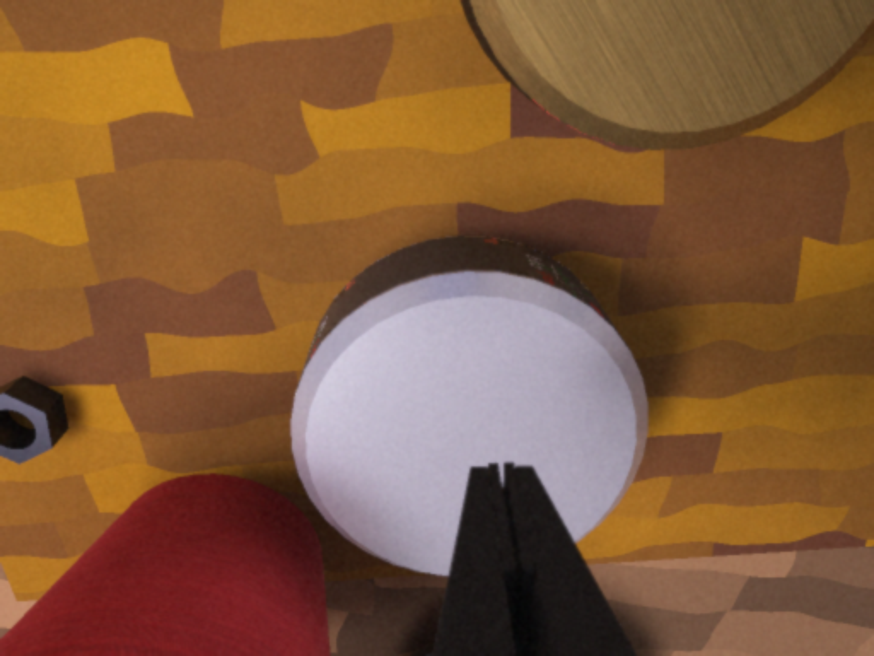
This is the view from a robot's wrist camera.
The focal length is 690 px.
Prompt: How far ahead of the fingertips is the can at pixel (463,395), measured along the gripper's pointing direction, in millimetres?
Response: 51 millimetres

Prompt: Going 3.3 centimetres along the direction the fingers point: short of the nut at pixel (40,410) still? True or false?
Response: True

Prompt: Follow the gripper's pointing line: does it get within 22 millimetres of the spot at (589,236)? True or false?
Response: False

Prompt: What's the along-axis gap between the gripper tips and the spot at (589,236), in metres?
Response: 0.086 metres

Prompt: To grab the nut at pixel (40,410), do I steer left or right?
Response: Left

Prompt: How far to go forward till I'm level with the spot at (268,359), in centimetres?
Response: 8.5 centimetres

